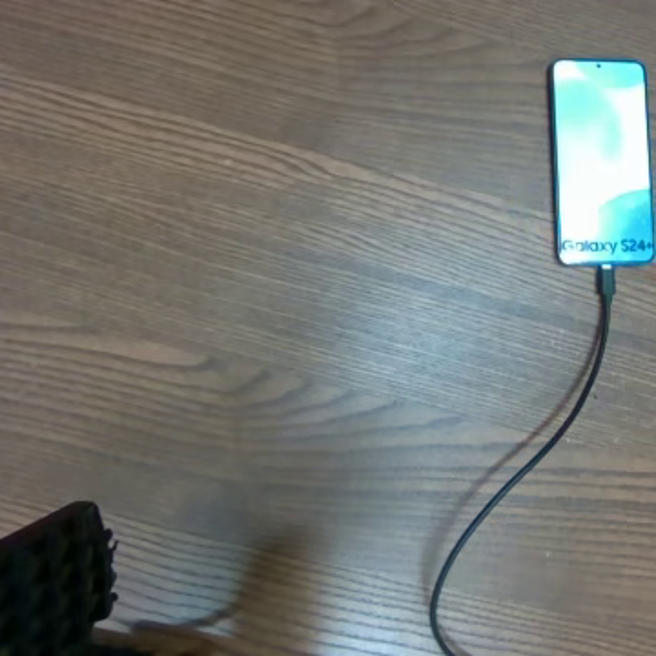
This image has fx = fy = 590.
**Question:** Horizontally speaking, is the phone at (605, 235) right of the tool tip? (Y/N)
**Answer:** Y

**Question:** How much approach distance remains between the fingertips and the phone? Answer in a sentence.
**Answer:** I'd say 35.4 centimetres.

